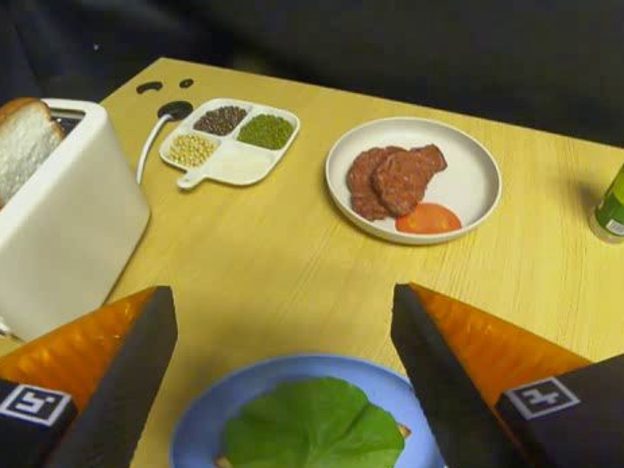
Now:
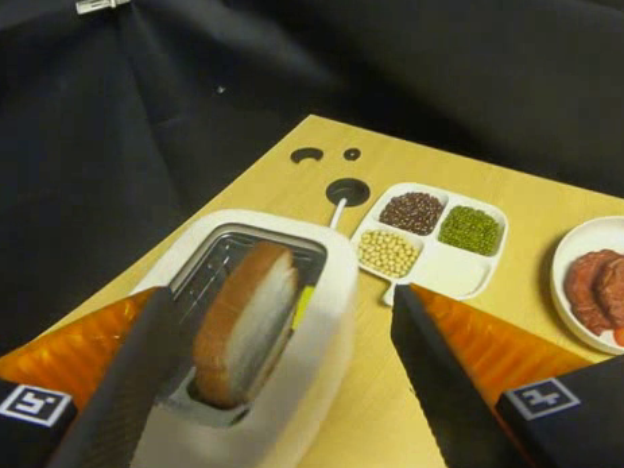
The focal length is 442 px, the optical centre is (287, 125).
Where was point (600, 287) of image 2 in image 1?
[375, 176]
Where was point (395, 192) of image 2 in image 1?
[210, 106]
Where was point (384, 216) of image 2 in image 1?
[196, 124]
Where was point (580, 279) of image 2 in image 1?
[358, 170]
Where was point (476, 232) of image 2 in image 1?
[270, 133]
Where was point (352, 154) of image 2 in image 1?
[186, 83]
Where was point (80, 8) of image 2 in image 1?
out of view
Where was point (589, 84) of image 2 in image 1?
[379, 5]
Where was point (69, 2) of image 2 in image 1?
out of view
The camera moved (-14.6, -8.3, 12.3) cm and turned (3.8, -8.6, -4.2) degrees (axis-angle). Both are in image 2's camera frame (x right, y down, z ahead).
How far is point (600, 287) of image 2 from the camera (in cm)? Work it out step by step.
Same point in image 1: (375, 176)
Lens distortion: too large to triangulate
Estimated depth ≈ 32.3 cm
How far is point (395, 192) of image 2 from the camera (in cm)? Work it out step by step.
Same point in image 1: (210, 106)
Lens distortion: too large to triangulate
Estimated depth ≈ 50.4 cm
